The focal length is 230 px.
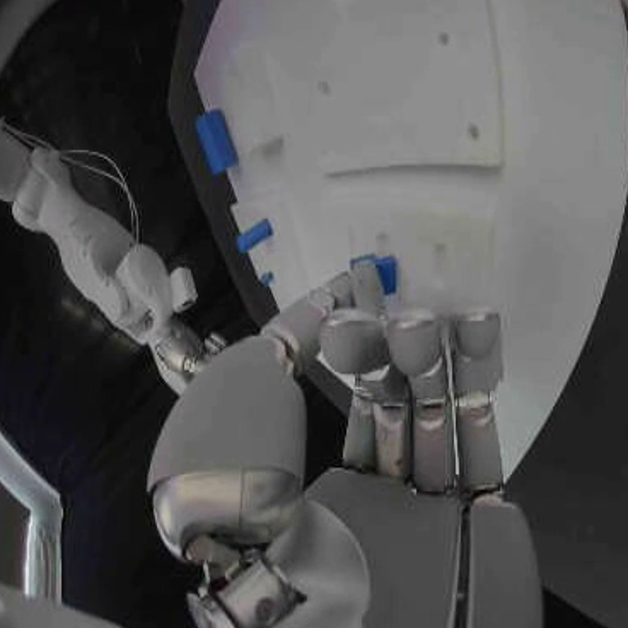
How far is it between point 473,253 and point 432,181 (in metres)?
0.034

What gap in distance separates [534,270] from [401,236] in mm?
70

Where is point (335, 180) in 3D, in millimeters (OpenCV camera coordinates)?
(13, -74, 150)

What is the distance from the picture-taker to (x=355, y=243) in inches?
6.17

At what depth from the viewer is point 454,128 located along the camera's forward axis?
0.071 meters

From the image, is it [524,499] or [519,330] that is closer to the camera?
[519,330]

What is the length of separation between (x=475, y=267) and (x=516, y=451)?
12.2 centimetres

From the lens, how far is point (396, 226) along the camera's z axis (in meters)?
0.120

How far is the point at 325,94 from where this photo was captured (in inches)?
4.44

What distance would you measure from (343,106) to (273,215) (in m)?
0.133

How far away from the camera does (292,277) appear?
0.892 feet

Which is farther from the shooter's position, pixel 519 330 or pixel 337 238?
pixel 337 238

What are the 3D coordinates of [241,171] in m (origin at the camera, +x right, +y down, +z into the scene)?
(-0.091, -0.142, 0.266)

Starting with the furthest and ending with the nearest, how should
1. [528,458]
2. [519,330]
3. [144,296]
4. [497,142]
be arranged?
[144,296], [528,458], [519,330], [497,142]

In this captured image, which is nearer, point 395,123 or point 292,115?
point 395,123

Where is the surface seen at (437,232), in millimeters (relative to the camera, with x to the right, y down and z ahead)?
(59, -33, 101)

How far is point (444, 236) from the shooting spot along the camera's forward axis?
0.098 m

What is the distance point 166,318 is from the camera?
0.329m

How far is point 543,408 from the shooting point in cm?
8.7

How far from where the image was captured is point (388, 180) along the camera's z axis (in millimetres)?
117

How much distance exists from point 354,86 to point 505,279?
0.106 meters

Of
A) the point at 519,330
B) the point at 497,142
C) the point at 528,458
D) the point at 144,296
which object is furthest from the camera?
the point at 144,296

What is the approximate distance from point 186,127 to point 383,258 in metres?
0.486
